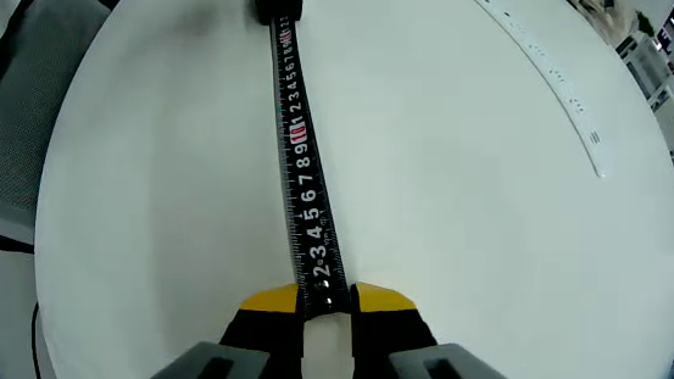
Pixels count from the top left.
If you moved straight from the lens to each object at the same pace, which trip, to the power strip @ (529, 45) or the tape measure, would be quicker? the tape measure
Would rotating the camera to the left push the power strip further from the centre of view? yes
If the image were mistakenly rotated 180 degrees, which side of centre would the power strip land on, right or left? left
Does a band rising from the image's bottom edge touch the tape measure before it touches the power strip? yes
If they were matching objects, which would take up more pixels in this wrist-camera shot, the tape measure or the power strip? the tape measure
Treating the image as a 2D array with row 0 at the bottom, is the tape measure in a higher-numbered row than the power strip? no
